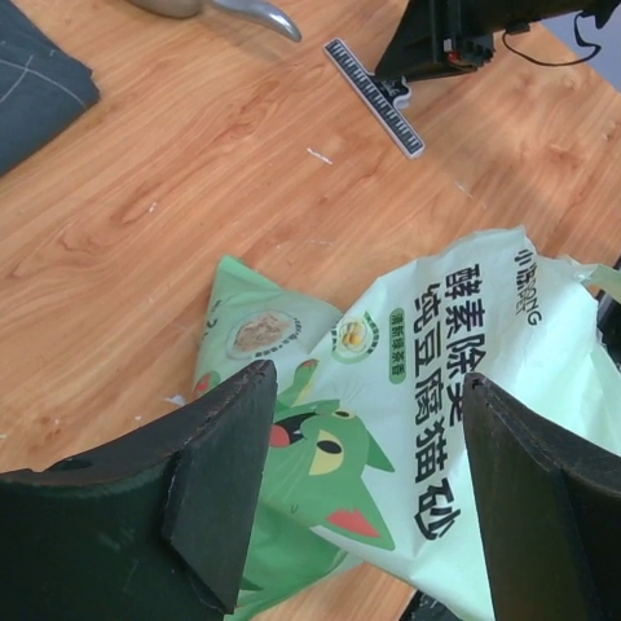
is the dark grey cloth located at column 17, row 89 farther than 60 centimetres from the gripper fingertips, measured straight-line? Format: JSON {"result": false}
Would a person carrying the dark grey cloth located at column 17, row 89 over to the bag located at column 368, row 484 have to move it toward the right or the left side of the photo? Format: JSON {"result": "right"}
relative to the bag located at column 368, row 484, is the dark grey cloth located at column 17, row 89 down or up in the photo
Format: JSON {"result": "up"}
